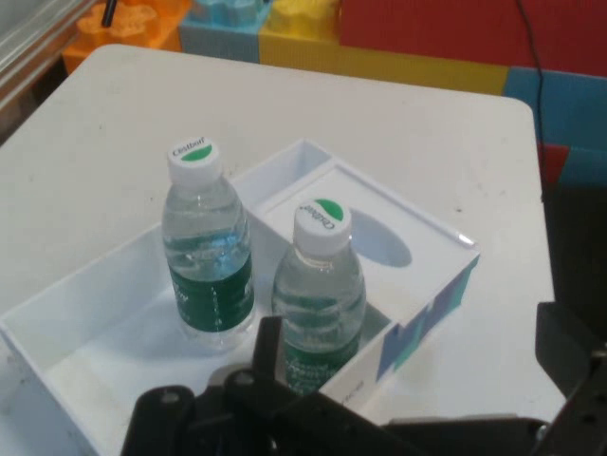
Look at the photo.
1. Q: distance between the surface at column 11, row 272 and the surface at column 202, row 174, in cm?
approximately 27.6cm
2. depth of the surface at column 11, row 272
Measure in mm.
approximately 521mm
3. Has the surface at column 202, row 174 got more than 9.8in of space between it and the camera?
yes
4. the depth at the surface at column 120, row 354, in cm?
approximately 46.0cm
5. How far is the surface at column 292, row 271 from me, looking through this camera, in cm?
approximately 33.6cm
